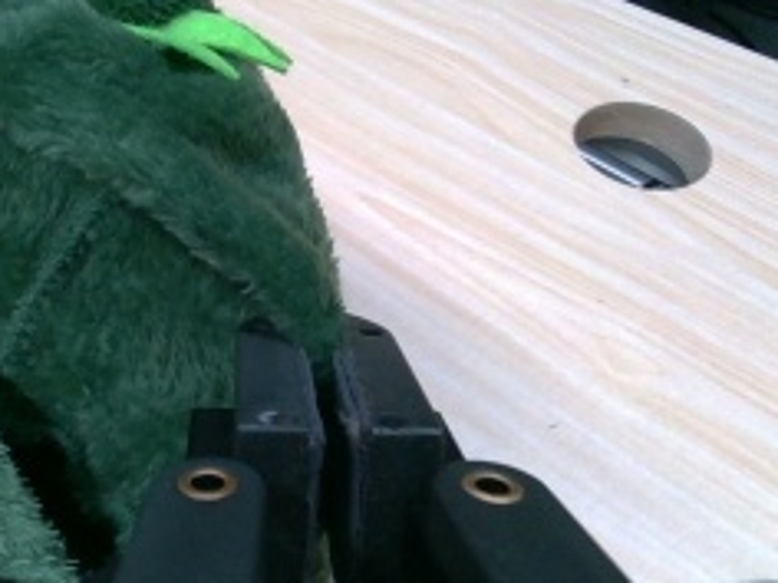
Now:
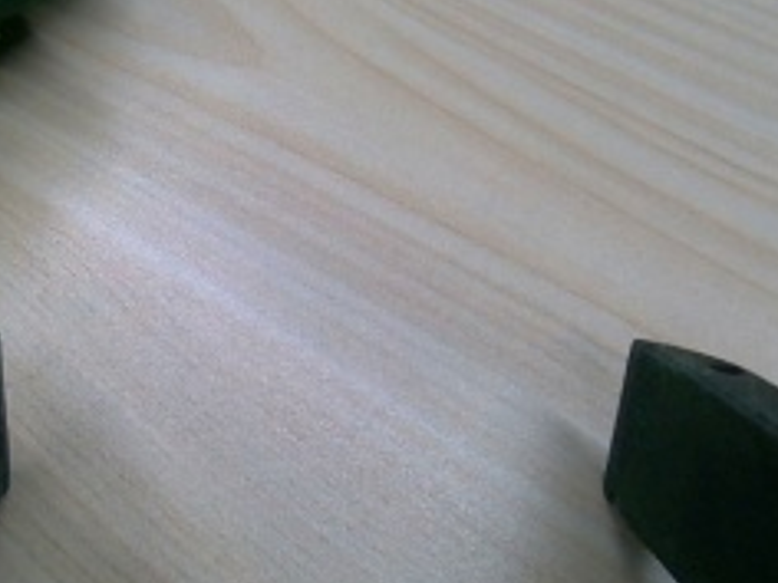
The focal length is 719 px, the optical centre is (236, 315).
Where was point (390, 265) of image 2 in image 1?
out of view
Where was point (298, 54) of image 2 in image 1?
out of view
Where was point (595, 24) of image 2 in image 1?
out of view
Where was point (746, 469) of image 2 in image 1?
on the gripper
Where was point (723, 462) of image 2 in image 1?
on the gripper
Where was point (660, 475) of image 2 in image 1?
on the gripper
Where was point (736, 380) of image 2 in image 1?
on the gripper
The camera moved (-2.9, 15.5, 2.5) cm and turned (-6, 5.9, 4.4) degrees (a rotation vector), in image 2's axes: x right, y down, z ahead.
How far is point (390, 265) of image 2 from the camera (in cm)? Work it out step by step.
In image 1: out of view, so can't triangulate
Estimated depth ≈ 12.0 cm
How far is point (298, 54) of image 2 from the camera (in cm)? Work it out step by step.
In image 1: out of view, so can't triangulate
Estimated depth ≈ 14.3 cm
